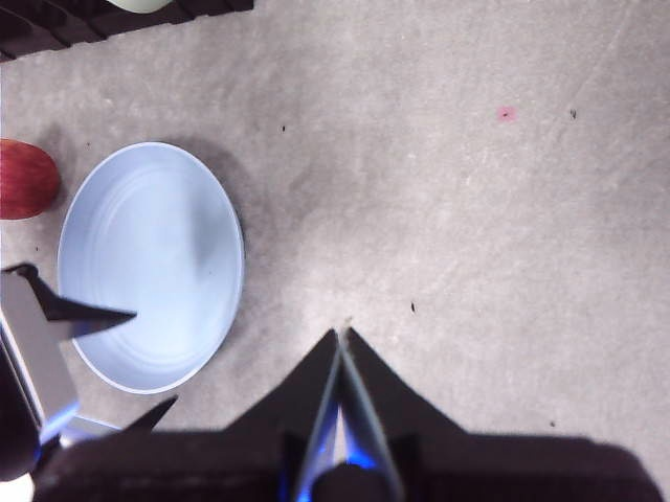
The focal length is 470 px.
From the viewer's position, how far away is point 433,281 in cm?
30.5

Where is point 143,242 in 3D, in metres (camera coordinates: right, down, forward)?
(-0.175, -0.006, 0.414)

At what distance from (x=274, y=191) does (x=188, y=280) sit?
0.355 ft

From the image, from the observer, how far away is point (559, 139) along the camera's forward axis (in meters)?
0.277

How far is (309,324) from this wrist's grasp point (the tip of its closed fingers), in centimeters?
21.2

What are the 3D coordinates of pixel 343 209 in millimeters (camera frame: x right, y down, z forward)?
(0, -28, 334)

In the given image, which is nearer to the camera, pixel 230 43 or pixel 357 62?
pixel 357 62

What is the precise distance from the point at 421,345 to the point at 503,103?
0.528ft

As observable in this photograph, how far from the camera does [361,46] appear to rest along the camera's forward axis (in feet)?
1.091

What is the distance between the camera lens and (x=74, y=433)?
1.415 feet

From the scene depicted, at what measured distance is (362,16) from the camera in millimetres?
333

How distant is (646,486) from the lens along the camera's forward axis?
54 mm

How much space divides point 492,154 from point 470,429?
0.171 metres

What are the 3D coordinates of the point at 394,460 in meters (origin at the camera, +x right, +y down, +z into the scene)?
(0.007, 0.031, 0.069)

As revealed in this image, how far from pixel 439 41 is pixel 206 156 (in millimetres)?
200

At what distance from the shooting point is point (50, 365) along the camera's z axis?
221 mm

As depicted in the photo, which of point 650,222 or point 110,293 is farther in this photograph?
point 110,293

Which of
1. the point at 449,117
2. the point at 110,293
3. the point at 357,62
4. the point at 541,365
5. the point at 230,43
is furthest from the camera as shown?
the point at 110,293

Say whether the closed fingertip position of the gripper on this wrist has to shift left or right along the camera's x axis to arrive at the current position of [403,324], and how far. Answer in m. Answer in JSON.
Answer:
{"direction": "right", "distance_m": 0.040}

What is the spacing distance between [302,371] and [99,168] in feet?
1.218

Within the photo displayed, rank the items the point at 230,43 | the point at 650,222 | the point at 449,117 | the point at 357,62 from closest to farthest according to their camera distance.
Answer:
the point at 650,222 < the point at 449,117 < the point at 357,62 < the point at 230,43

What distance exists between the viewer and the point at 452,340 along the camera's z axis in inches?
11.78

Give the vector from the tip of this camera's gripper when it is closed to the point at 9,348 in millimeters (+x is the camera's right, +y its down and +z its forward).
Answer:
(-145, 17, 72)

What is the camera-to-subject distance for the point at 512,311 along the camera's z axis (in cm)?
28.5

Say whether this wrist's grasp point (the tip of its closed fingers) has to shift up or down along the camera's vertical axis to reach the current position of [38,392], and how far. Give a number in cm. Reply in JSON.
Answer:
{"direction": "down", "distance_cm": 3.7}

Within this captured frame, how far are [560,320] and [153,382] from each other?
304mm
